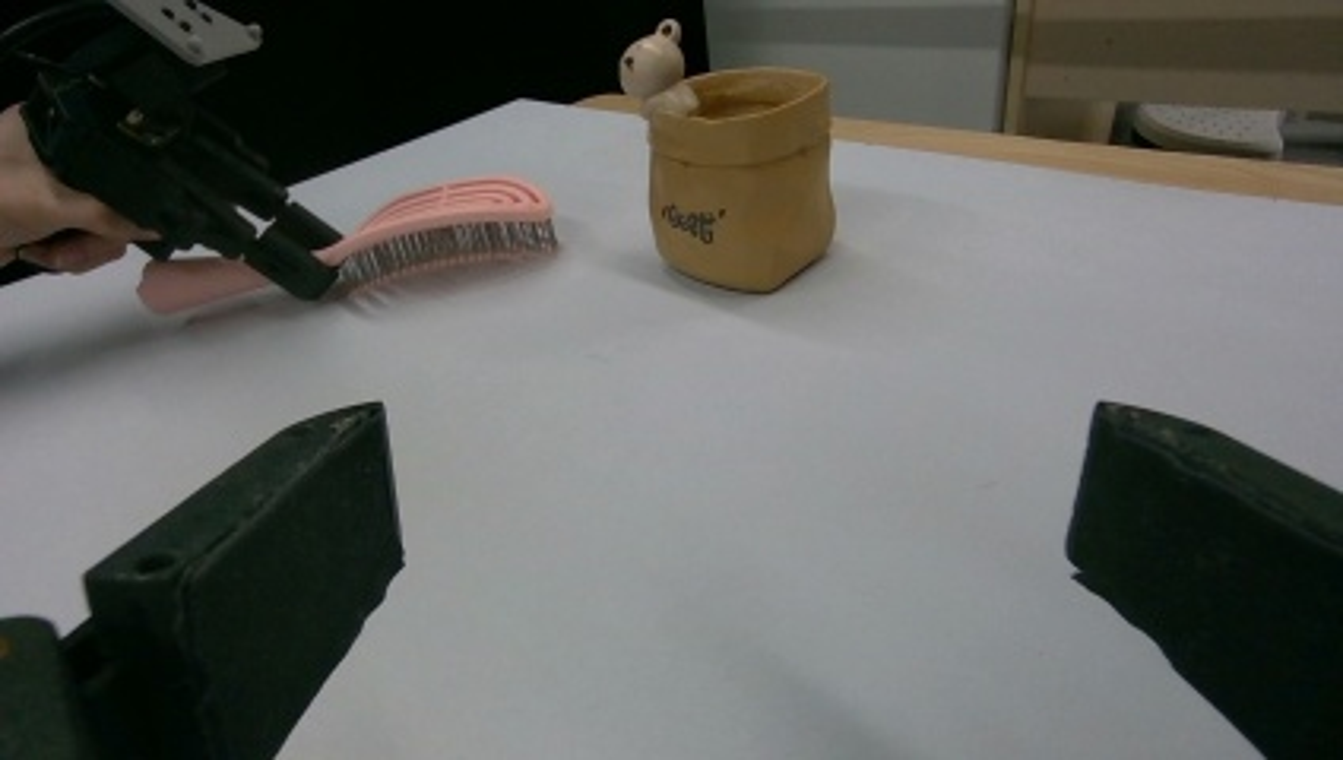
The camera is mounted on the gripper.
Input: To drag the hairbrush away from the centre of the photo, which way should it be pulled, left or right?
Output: left
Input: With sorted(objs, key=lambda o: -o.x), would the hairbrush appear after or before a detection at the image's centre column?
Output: after
